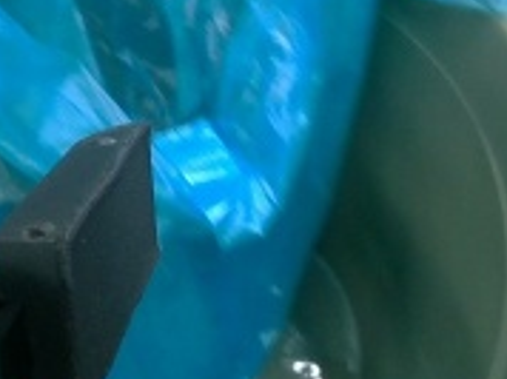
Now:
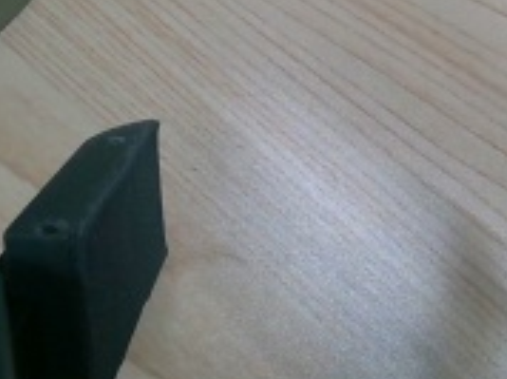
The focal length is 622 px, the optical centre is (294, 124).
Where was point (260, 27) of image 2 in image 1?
out of view
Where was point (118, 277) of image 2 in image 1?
on the gripper
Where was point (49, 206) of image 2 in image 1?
on the gripper
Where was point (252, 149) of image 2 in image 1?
out of view
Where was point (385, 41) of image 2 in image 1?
out of view
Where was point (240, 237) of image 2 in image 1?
out of view
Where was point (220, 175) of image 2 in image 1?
out of view
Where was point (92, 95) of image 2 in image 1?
out of view
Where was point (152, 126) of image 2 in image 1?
on the gripper
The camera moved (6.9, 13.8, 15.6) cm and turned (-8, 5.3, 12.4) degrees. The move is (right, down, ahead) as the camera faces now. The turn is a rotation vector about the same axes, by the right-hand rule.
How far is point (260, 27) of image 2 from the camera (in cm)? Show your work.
Same point in image 1: out of view, so can't triangulate
Depth by eye ≈ 14.2 cm
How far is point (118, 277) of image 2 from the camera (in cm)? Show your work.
Same point in image 1: it moves with the camera, so can't triangulate
Depth by eye ≈ 7.6 cm
